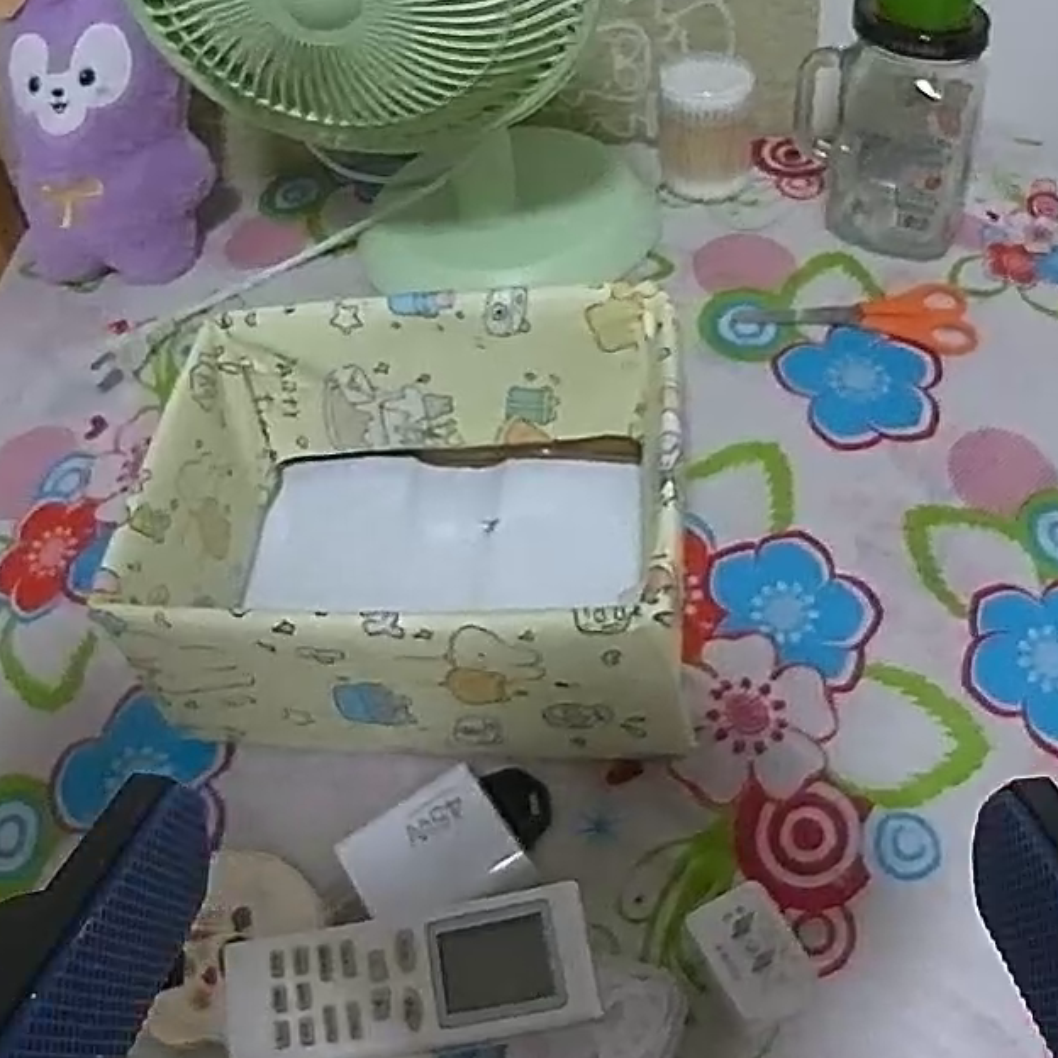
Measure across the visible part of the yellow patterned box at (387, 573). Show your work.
Real size: about 18.0 cm
Endpoints: (376, 295), (395, 751)
Size in the image = sqrt((395 - 376)^2 + (751 - 295)^2) = 456 px
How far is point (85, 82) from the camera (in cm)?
51.8
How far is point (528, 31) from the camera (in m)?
0.392
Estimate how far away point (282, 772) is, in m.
0.390
